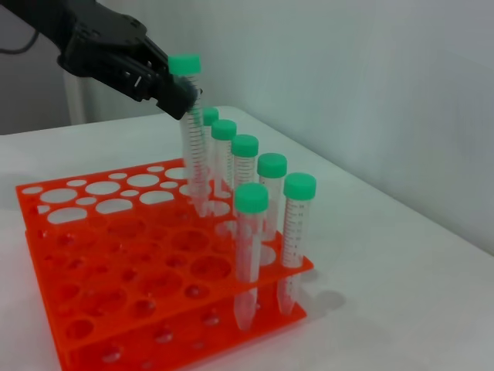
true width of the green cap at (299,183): 2.1 centimetres
